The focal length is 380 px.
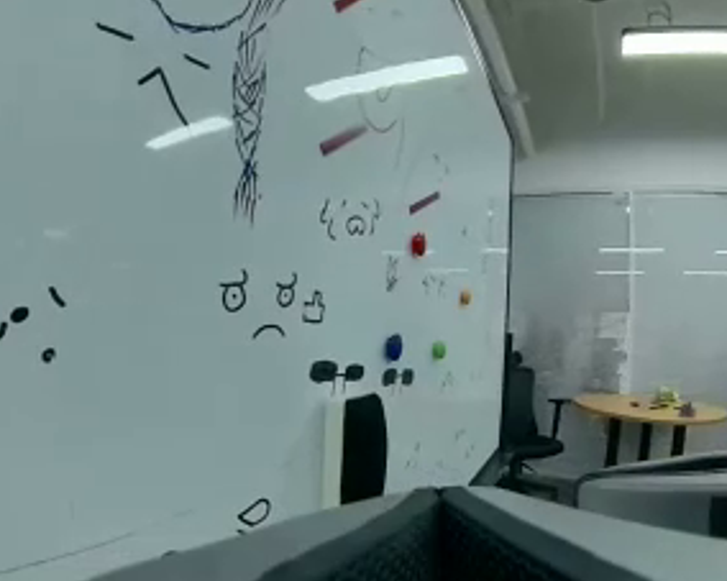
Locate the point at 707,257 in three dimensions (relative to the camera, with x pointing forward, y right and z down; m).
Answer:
(2.256, 2.606, -0.279)

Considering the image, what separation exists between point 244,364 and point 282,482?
0.099m

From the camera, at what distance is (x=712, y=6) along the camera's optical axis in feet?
5.465

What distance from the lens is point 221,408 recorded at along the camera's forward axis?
0.757ft

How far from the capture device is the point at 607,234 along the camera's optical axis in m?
2.687

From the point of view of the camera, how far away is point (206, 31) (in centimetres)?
20.7

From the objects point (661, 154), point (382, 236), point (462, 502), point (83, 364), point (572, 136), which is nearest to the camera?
point (462, 502)

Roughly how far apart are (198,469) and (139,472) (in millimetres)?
38

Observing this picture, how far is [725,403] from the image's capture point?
2.063 metres

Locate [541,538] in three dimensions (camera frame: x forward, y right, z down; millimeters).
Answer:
(69, 37, 55)

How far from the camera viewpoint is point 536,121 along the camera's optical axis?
3068 mm

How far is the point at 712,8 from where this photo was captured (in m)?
1.675

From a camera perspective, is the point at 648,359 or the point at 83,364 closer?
the point at 83,364

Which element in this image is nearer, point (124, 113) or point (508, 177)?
point (124, 113)

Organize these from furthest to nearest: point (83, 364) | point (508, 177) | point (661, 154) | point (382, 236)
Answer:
point (661, 154)
point (508, 177)
point (382, 236)
point (83, 364)

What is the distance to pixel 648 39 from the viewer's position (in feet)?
5.552

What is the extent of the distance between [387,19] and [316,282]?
1.047 feet

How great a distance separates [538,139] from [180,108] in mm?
3504

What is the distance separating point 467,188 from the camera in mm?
651

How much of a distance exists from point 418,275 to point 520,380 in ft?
8.289

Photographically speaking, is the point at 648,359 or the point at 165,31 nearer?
the point at 165,31

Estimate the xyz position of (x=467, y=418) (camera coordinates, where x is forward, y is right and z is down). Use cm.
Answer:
(68.0, 18.9, 24.1)

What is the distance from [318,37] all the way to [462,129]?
0.399m
